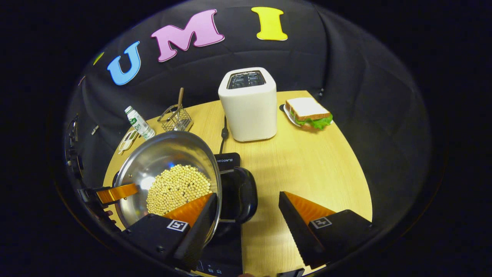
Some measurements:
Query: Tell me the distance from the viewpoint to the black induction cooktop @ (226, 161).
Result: Around 24.6 centimetres
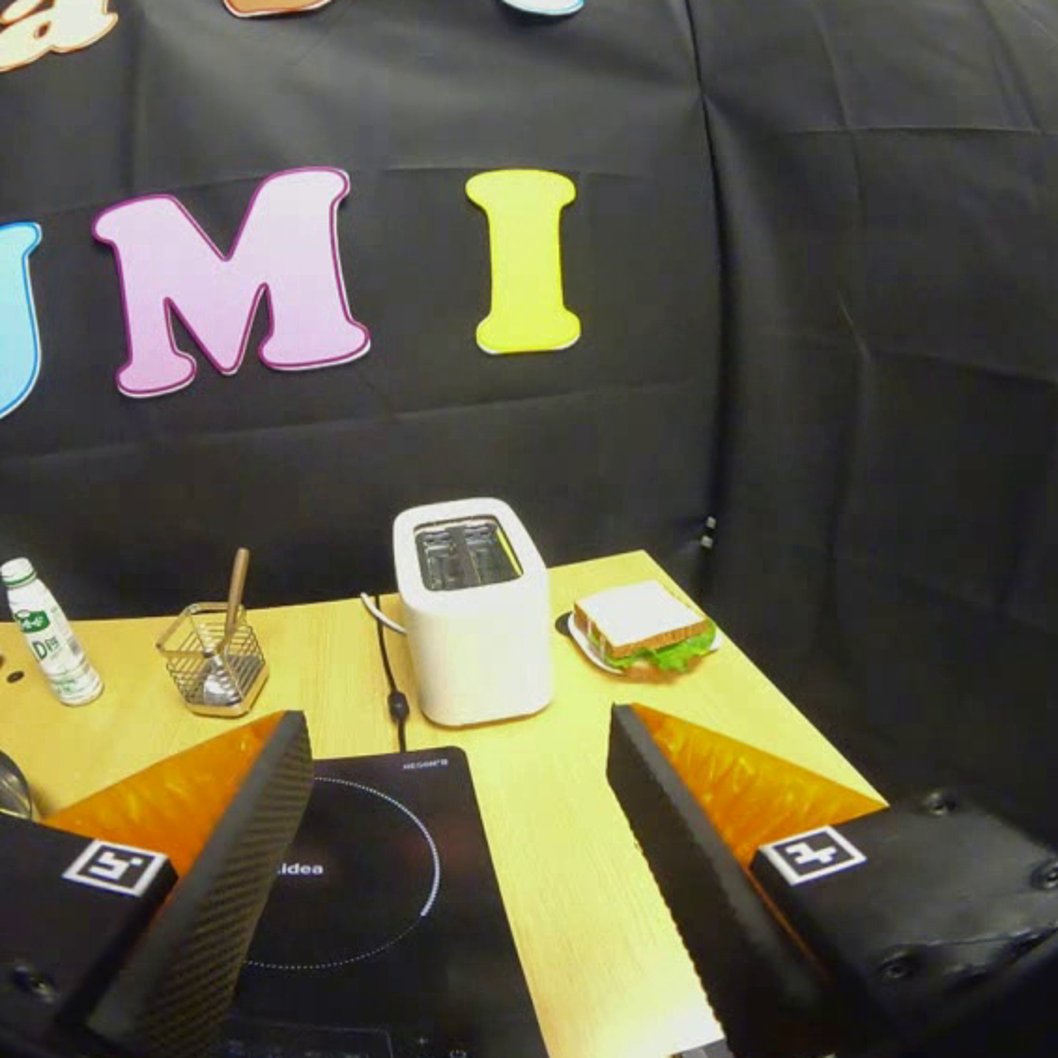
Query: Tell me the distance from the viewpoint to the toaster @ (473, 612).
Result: Around 46.9 centimetres
